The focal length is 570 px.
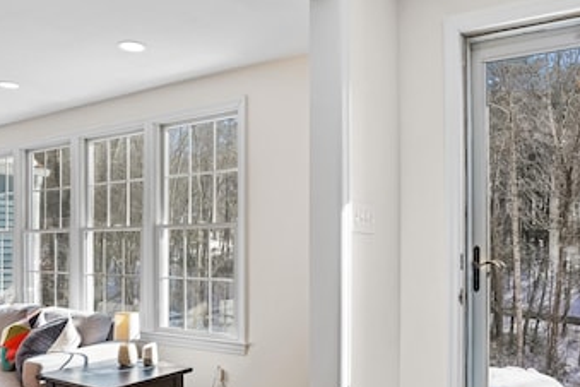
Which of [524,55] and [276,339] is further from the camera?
[276,339]

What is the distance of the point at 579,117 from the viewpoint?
253 centimetres

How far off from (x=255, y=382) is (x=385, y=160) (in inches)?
69.4

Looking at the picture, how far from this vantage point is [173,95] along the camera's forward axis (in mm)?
4123

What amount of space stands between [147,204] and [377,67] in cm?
223

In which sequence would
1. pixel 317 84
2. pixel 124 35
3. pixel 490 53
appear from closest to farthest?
pixel 317 84 < pixel 490 53 < pixel 124 35

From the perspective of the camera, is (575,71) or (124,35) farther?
(124,35)

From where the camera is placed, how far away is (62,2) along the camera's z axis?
2824 millimetres

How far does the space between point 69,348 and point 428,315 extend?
230cm

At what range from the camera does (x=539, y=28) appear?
2588 millimetres

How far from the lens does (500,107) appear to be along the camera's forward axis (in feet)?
8.86

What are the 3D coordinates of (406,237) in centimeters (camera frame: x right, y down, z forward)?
(56, 21, 270)

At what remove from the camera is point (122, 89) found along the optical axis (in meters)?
4.24

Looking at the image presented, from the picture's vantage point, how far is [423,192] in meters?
2.66

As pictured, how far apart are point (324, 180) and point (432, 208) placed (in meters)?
0.65

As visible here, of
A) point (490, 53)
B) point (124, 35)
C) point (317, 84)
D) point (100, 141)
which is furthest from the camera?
point (100, 141)

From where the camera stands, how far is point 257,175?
3667mm

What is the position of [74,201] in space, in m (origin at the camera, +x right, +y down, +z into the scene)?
(-1.74, 0.07, 4.67)

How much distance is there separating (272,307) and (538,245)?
1.64 m

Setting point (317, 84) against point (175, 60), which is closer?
point (317, 84)

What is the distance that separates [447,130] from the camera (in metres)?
2.62

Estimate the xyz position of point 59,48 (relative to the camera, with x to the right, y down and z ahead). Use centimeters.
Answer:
(-132, -82, 341)

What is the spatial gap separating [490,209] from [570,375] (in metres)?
0.83
